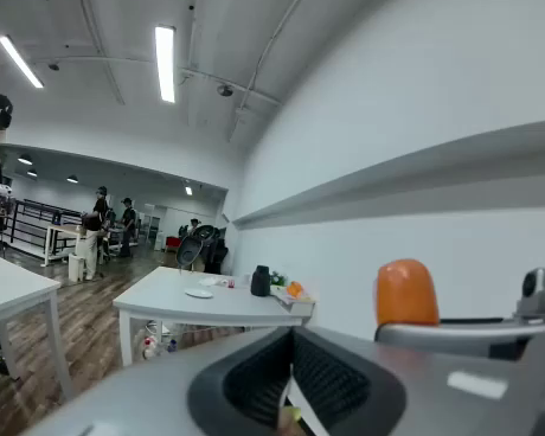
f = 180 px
(1) How long would a straight line from the spot at (158, 185) to the spot at (124, 172) be, in feet?
Solution: 3.9
(2) The spot at (238, 324) nearer to the lens than the spot at (263, 244)?
Solution: yep
(3) How distant is the spot at (283, 161) from the spot at (411, 138), in feet?
Solution: 3.9
(4) Of the spot at (283, 161) and the spot at (124, 172), which lies nearer to the camera?
Solution: spot at (283, 161)
(5) The spot at (263, 244) and the spot at (238, 324): distance, in feet?
Solution: 4.0
